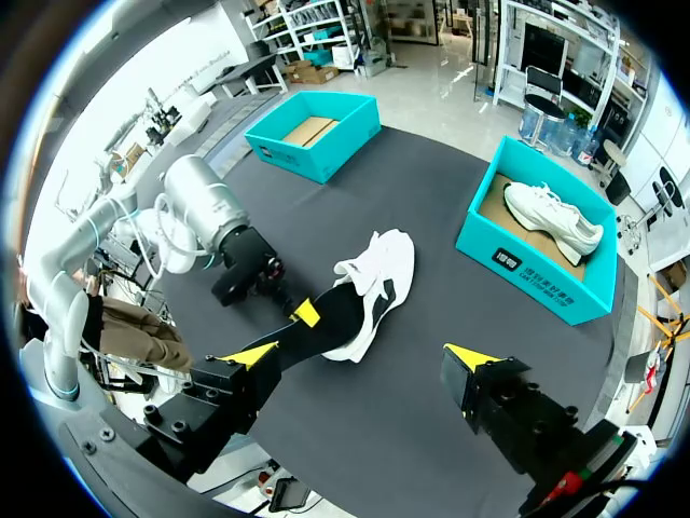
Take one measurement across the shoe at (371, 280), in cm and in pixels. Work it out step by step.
Actual span ≈ 24.2 cm
Endpoints: (361, 358), (378, 235)
Span in the image = sqrt((378 - 361)^2 + (358 - 235)^2) = 124 px
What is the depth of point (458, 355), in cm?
9.6
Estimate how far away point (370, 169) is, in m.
0.61
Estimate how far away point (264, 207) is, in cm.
63.9
